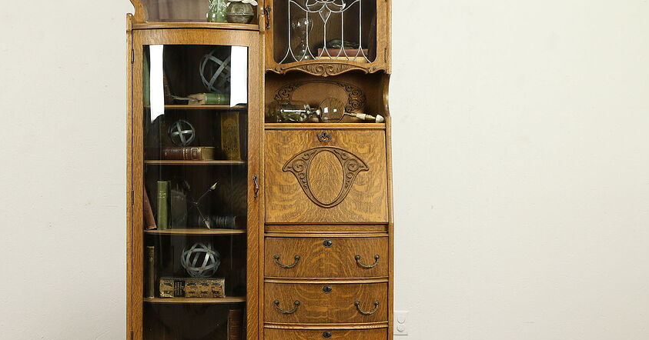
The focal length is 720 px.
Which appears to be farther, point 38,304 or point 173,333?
point 38,304

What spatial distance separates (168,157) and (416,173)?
146 cm

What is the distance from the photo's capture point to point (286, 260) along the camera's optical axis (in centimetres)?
272

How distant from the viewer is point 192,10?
111 inches

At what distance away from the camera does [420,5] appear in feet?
12.1

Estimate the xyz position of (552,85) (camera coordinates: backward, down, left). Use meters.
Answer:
(-3.79, -0.43, -1.15)

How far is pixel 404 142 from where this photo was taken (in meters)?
3.69

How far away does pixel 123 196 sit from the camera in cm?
350

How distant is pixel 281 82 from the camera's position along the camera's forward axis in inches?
119

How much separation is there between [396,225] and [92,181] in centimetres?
154

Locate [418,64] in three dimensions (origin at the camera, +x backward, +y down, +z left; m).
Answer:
(-3.68, -0.53, -0.47)

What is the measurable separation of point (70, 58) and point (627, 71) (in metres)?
2.82

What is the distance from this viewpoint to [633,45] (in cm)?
385

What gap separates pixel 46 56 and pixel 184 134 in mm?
1189

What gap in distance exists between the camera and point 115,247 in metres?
3.51

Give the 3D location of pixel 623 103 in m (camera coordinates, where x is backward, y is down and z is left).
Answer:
(-3.85, -0.34, -1.52)

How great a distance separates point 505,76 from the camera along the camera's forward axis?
3743 mm

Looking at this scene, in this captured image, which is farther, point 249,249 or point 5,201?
point 5,201

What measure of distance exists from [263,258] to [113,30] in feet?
4.99

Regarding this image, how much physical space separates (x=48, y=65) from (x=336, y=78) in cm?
145

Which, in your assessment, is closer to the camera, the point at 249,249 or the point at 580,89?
the point at 249,249
